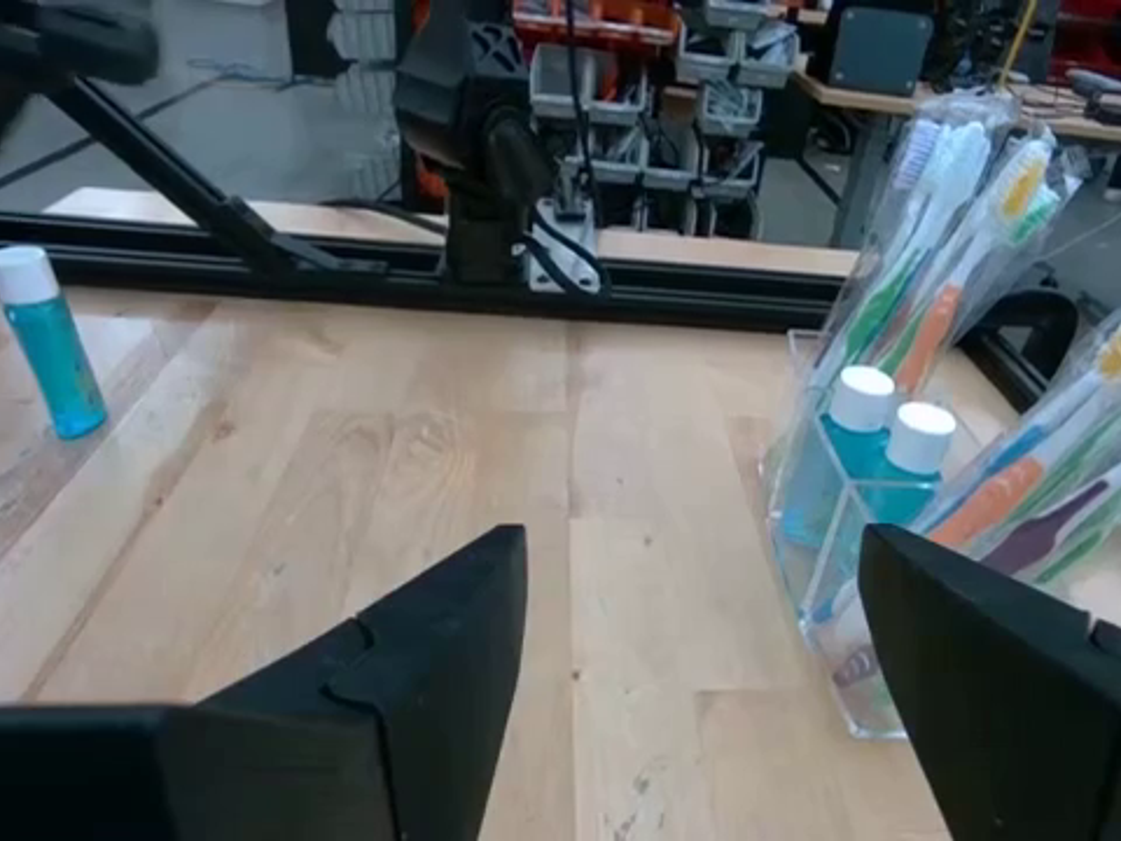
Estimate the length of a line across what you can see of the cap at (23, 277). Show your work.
Physical size ≈ 2.6 cm
Edges: (12, 249), (33, 303)
Size in the image = √((33 − 12)² + (303 − 249)²) = 58 px
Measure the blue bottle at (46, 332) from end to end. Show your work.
Physical size ≈ 9.2 cm
Edges: (10, 247), (87, 430)
Size in the image = √((87 − 10)² + (430 − 247)²) = 199 px
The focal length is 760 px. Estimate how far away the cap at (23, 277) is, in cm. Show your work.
Depth = focal length × physical size / size in the image = 760 × 2.6 / 58 = 34.1 cm
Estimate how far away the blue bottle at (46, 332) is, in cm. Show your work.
Depth = focal length × physical size / size in the image = 760 × 9.2 / 199 = 35.1 cm
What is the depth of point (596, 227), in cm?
67.8
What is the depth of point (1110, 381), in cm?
20.6
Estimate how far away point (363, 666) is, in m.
0.06
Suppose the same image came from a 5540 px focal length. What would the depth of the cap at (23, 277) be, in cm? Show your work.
Depth = focal length × physical size / size in the image = 5540 × 2.6 / 58 = 248.3 cm
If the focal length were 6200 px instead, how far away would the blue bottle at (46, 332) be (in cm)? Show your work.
Depth = focal length × physical size / size in the image = 6200 × 9.2 / 199 = 286.6 cm
